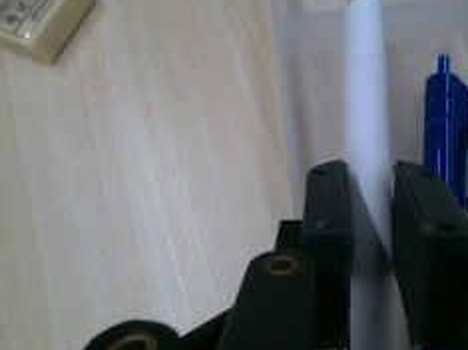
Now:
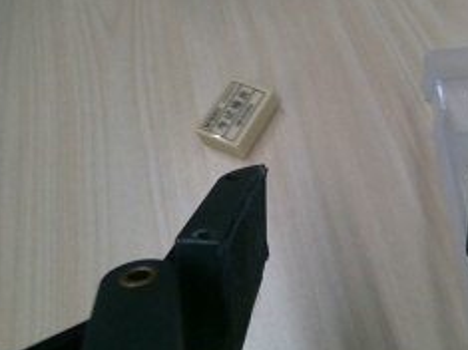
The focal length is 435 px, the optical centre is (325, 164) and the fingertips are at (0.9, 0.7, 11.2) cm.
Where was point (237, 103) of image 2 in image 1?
out of view
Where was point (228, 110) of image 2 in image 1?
[20, 0]
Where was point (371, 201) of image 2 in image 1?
[202, 106]
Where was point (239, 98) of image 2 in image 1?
out of view
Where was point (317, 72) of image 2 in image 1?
out of view
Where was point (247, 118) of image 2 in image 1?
[45, 10]
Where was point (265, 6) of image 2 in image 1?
out of view
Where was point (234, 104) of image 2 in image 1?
out of view
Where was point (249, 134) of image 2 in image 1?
[51, 30]
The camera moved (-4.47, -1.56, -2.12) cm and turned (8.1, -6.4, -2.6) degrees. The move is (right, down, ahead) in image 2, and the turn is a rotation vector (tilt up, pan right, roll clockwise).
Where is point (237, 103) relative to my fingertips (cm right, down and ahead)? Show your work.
Match in image 1: out of view, so can't triangulate
Depth ≈ 19.1 cm
Right of the camera = (x - centre x) · depth / focal length = (237 - 325) · 19.1 / 435 = -3.9 cm
Down from the camera = (y - centre y) · depth / focal length = (103 - 164) · 19.1 / 435 = -2.7 cm
Offset = (right, down, depth) - fingertips = (-3.9, -2.7, 19.1) - (0.9, 0.7, 11.2) = (-4.8, -3.4, 7.9) cm
Would the fingertips close on that exact spot? no
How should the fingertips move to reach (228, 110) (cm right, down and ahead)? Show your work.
Match in image 1: (20, 0)
Lens distortion: small
Without the rotation = (20, 0) rotated by (-8.1, 6.4, 2.6) degrees = (104, 64)
Parallax in x = 104 - 228 = -124 px
Pixels from centre = 104 - 325 = -221 px
Depth = (focal length · move right - pixels from centre · move ahead) / parallax = (435 · (-4.47) - (-221) · (-2.12)) / (-124) = (-1944.45 - 468.52) / (-124) = -2412.97 / (-124) = 19.5 cm
Right of the camera = (x - centre x) · depth / focal length = (228 - 325) · 19.5 / 435 = -4.3 cm
Down from the camera = (y - centre y) · depth / focal length = (110 - 164) · 19.5 / 435 = -2.4 cm
Offset = (right, down, depth) - fingertips = (-4.3, -2.4, 19.5) - (0.9, 0.7, 11.2) = (-5.2, -3.1, 8.3) cm
Would the fingertips close on that exact spot? no
